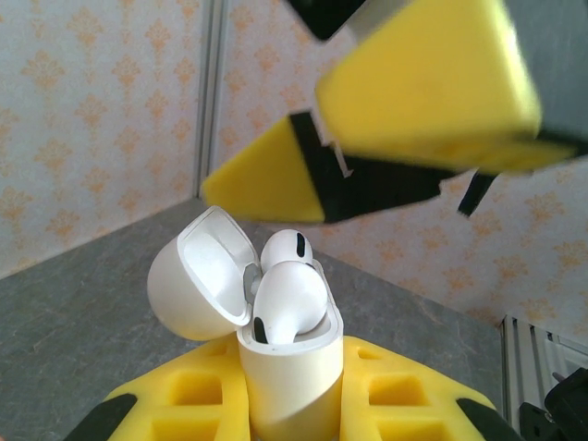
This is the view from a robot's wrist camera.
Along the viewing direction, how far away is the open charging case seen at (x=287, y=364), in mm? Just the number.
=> 62
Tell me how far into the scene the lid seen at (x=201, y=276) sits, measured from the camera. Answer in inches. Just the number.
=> 2.5
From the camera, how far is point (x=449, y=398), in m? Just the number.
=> 0.060
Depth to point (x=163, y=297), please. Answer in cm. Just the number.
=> 6.2
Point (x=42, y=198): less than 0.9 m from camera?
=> yes
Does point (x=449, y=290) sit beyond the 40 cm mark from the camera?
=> yes
